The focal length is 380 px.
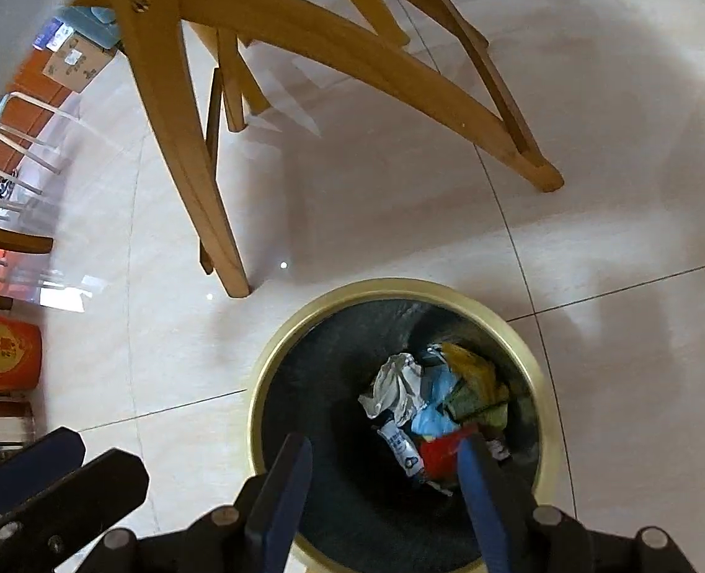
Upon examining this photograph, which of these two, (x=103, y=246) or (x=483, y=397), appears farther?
(x=103, y=246)

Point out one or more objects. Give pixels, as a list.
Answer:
- red bucket (2, 357)

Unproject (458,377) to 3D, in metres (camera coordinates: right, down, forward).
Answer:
(0.122, 0.104, 0.417)

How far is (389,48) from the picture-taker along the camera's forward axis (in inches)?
9.84

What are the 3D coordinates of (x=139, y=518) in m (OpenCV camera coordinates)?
(-0.496, 0.488, 0.633)

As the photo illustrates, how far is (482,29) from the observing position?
0.587m

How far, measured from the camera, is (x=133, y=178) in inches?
35.01

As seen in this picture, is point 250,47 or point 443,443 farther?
point 250,47

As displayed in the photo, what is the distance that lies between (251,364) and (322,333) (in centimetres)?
32.0

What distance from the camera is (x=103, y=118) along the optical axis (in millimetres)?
1150

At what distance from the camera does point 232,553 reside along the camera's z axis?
6.5 centimetres

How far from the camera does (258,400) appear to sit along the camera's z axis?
0.285 meters

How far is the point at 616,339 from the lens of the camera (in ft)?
1.298

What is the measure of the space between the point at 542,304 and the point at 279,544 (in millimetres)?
456

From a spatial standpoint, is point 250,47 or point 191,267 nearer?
point 191,267

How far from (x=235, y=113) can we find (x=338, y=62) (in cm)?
51.1

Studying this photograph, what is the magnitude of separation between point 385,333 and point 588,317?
10.55 inches

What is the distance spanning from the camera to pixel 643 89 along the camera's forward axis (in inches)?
17.47
